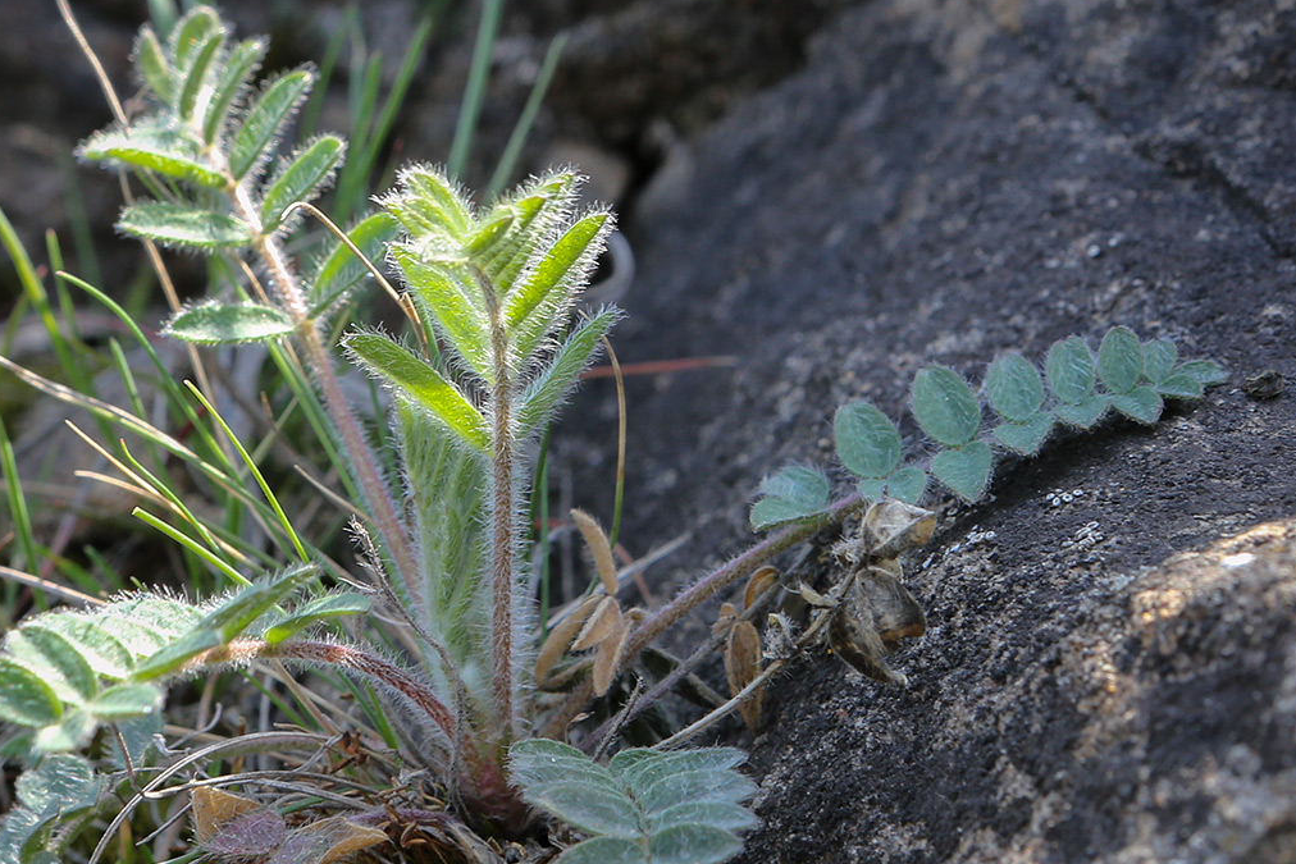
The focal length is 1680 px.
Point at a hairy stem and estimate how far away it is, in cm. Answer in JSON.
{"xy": [503, 521], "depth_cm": 16.7}
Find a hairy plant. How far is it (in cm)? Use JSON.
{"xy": [418, 616], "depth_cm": 17.4}
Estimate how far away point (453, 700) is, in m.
0.173
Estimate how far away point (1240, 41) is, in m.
0.206
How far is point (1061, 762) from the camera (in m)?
0.144
